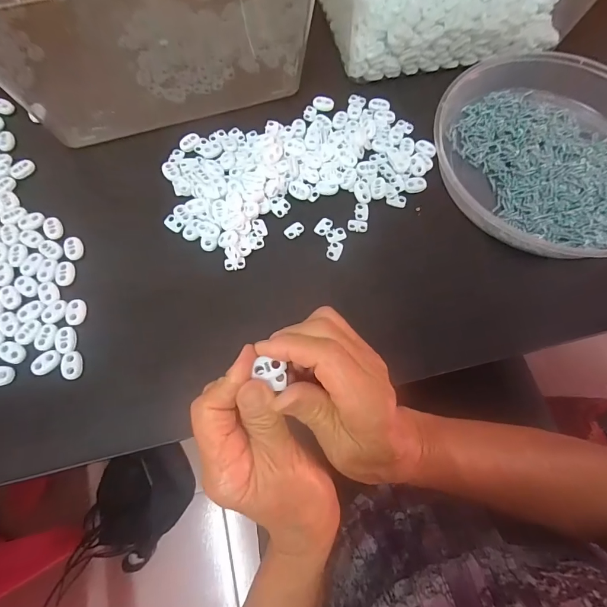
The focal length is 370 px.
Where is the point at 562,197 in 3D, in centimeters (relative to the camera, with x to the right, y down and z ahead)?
(24.8, -10.1, 35.2)

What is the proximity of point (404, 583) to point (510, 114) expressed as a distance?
0.445 meters

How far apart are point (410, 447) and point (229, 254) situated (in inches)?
8.45

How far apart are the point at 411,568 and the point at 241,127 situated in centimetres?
42.5

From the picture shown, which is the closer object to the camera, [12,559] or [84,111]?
[84,111]

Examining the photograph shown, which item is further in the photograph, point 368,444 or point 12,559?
point 12,559

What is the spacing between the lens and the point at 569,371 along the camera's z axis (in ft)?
3.872

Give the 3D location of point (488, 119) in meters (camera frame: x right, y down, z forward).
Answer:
(0.196, -0.195, 0.391)

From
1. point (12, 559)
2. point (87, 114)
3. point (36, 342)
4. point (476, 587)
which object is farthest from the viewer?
point (12, 559)

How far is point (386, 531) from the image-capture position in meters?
0.326

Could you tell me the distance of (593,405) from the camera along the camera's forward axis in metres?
0.602

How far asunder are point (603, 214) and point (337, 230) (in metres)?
0.251

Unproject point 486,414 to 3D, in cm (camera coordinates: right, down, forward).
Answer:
(19.5, 11.8, 39.4)

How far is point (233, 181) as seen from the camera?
1.145 feet

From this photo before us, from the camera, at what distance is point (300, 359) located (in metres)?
0.208

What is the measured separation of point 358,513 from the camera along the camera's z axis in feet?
1.223

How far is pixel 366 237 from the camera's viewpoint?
0.349 metres

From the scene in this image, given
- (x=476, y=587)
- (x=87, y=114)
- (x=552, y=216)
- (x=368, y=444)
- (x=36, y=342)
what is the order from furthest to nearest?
(x=87, y=114) → (x=552, y=216) → (x=36, y=342) → (x=476, y=587) → (x=368, y=444)

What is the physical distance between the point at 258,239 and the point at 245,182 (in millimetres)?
56

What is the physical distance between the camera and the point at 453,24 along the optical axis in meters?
0.374

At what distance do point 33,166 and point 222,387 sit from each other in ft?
1.075

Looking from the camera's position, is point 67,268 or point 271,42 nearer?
point 67,268

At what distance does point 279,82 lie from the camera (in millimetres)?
401
